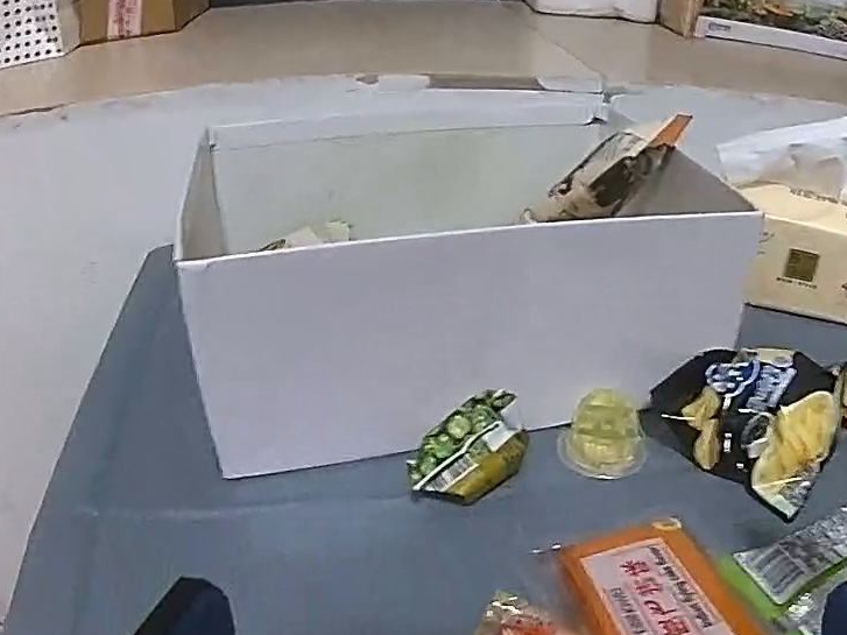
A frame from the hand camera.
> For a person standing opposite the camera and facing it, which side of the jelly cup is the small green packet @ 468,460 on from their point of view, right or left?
right
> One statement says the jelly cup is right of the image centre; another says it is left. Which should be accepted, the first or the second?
the first
